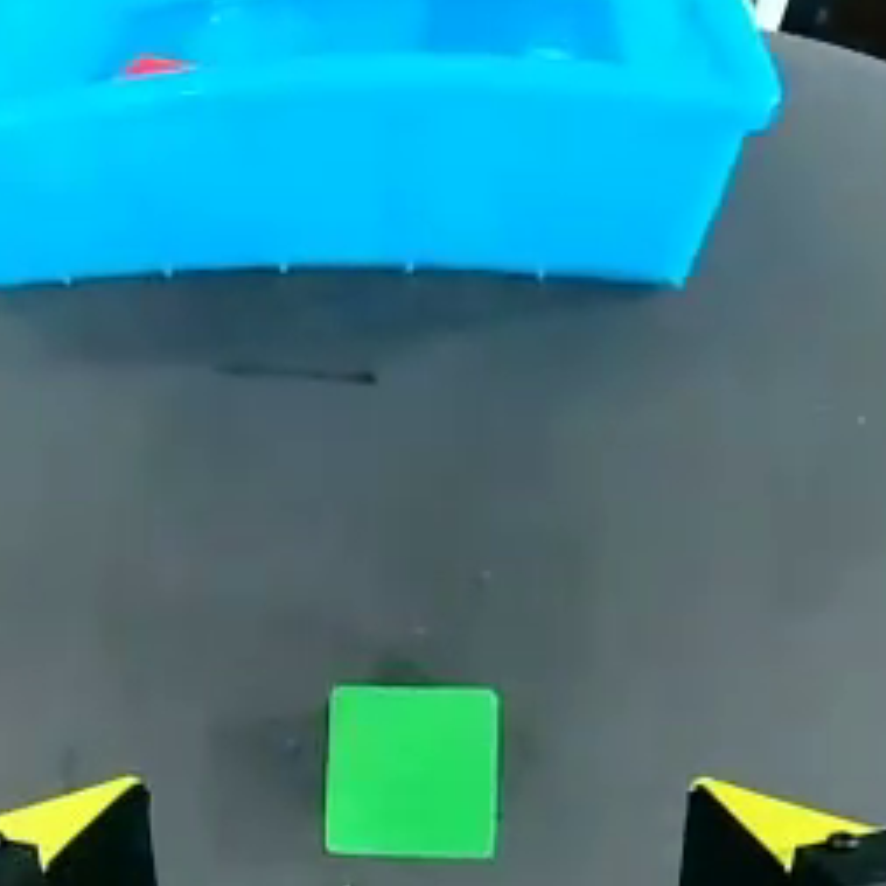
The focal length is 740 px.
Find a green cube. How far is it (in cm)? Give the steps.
Pixel: (414, 772)
Edges: (327, 770), (502, 776)
Span in the image = sqrt((502 - 327)^2 + (776 - 770)^2) = 175 px
Actual span: about 2.9 cm
Distance = focal length * actual span / span in the image = 740 * 2.9 / 175 = 12.3 cm
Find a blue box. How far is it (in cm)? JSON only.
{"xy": [299, 190], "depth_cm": 15.7}
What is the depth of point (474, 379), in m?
0.174
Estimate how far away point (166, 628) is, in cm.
15.6
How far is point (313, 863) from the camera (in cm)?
14.0
